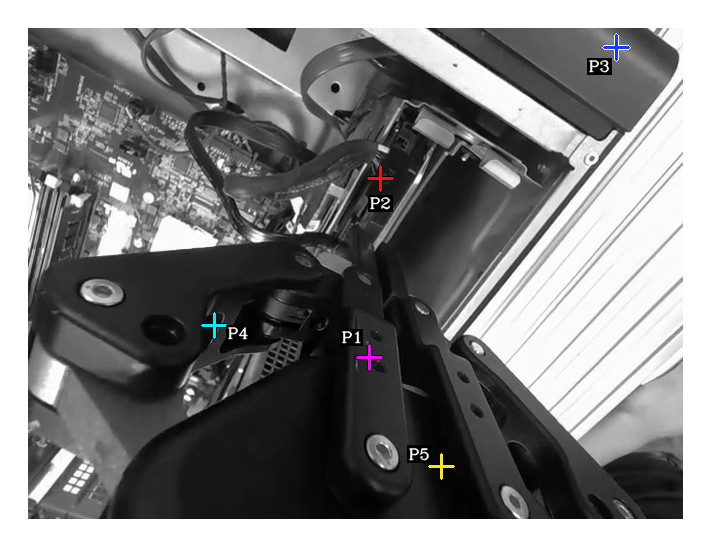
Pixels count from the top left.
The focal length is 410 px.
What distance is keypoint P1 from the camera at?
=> 88 mm
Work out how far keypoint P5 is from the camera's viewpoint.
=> 76 mm
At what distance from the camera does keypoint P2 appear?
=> 166 mm
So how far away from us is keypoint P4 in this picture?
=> 93 mm
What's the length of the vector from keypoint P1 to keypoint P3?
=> 134 mm
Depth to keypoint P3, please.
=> 134 mm
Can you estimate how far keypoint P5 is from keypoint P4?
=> 57 mm
